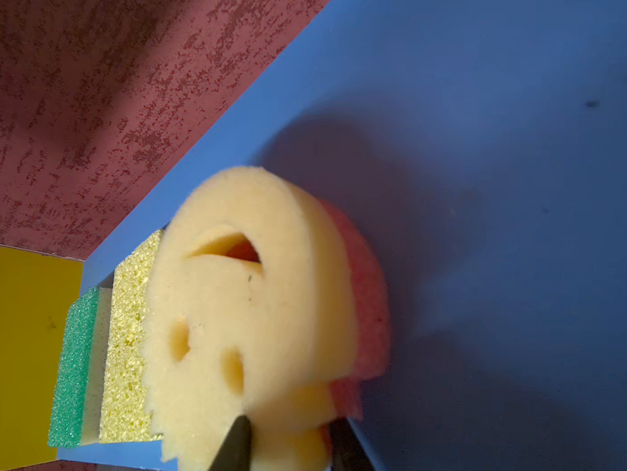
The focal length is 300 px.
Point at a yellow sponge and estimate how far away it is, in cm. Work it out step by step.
Location: (125, 420)
Endpoints: (130, 441), (131, 254)
Apparent size = sqrt((131 - 130)**2 + (441 - 254)**2) = 187 px
Physical size ~ 11.7 cm
Depth = focal length * physical size / apparent size = 300 * 11.7 / 187 = 18.8 cm
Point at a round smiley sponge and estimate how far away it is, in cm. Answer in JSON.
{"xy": [269, 323], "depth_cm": 8.4}
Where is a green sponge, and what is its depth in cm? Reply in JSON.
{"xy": [74, 422], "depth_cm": 22.7}
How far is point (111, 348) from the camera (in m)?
0.218
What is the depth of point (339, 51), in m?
0.142
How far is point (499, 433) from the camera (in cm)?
7.6
